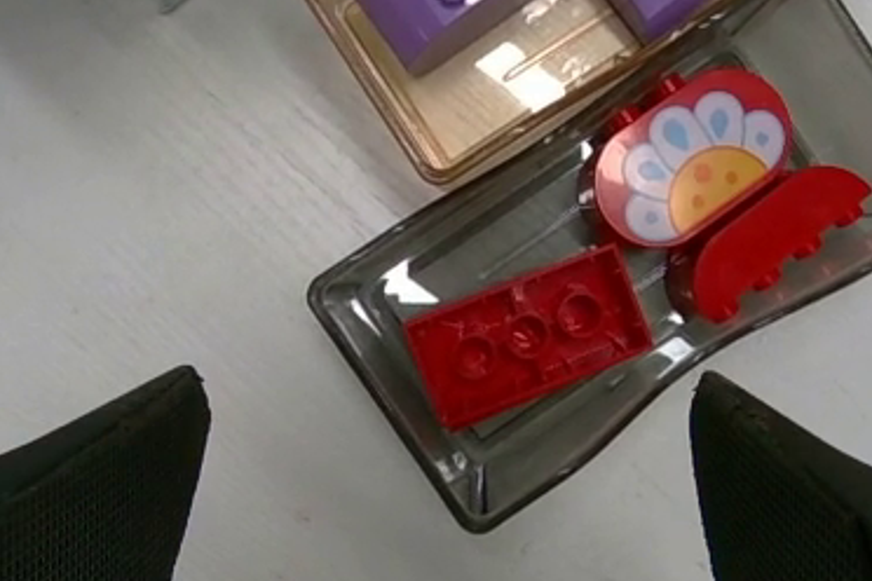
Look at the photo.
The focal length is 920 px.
Operator: The flat red plate at pixel (530, 336), length end to end?
(A) 64 mm
(B) 148 mm
(C) 97 mm
(D) 225 mm
Robot: A
Operator: Jaw opening for the flat red plate at pixel (530, 336)?
(A) 18 mm
(B) 33 mm
Robot: B
Operator: Which sits in front relative to the camera, the white table at pixel (15, 137) or the flat red plate at pixel (530, 336)?
(A) the flat red plate
(B) the white table
Robot: A
